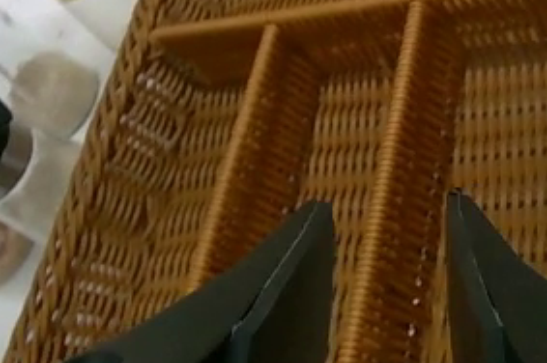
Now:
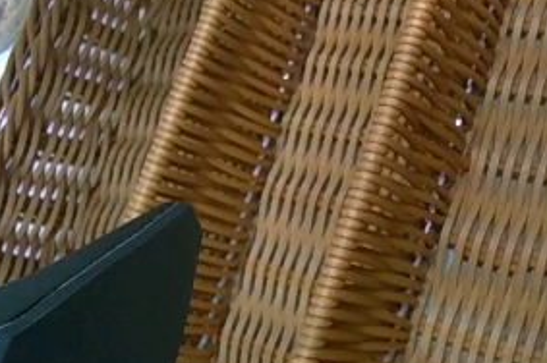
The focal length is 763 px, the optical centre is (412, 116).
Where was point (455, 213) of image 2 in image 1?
[426, 358]
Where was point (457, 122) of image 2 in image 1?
[417, 283]
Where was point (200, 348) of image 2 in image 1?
out of view
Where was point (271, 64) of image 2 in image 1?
hidden
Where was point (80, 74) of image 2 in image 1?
[92, 288]
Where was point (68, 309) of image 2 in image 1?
on the gripper
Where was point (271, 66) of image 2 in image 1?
hidden
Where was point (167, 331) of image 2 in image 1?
on the gripper
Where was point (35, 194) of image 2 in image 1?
out of view
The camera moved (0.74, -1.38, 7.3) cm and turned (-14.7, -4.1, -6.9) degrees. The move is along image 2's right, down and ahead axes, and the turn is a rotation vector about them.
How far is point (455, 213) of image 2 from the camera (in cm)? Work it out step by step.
In image 1: (426, 358)
Lens distortion: small
Without the rotation = (426, 358) rotated by (14.7, 4.1, 6.9) degrees = (463, 158)
Parallax in y = 158 − 213 = -55 px
Pixels from centre = 158 − 116 = 42 px
Depth = (focal length × move down − pixels from centre × move ahead) / parallax = (763 × (-1.38) − 42 × 7.3) / (-55) = (-1052.94 − 306.6) / (-55) = -1359.54 / (-55) = 24.7 cm
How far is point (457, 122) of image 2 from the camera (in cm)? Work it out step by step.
In image 1: (417, 283)
Lens distortion: small
Without the rotation = (417, 283) rotated by (14.7, 4.1, 6.9) degrees = (463, 88)
Parallax in y = 88 − 122 = -34 px
Pixels from centre = 88 − 116 = -28 px
Depth = (focal length × move down − pixels from centre × move ahead) / parallax = (763 × (-1.38) − (-28) × 7.3) / (-34) = (-1052.94 − (-204.4)) / (-34) = -848.54 / (-34) = 25.0 cm
